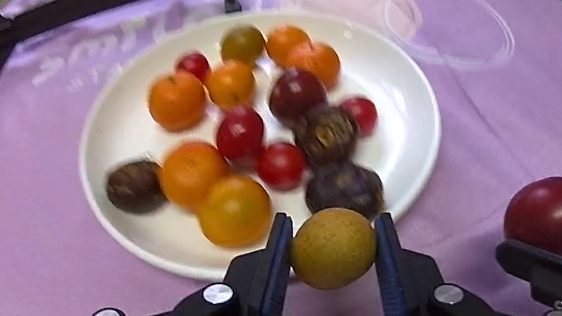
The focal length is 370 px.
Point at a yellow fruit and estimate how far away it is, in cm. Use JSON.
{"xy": [335, 247], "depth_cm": 10.4}
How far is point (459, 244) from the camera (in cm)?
21.4
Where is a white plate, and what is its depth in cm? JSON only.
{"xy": [121, 133], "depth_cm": 25.3}
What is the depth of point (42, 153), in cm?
25.0
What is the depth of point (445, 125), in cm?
28.0
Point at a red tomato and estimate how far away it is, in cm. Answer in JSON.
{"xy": [281, 160], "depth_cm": 21.6}
